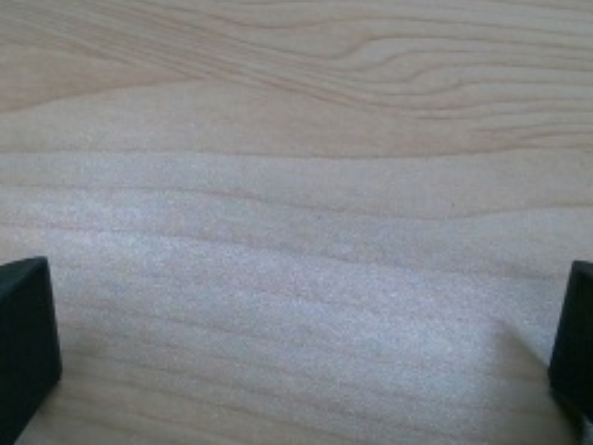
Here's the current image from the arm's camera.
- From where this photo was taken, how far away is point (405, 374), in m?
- 0.105 meters
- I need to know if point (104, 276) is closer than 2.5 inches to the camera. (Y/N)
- N
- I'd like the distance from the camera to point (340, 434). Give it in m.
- 0.099 meters
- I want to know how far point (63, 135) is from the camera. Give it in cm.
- 12.8 centimeters
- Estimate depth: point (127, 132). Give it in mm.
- 130 millimeters
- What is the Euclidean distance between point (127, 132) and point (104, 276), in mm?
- 40 millimeters
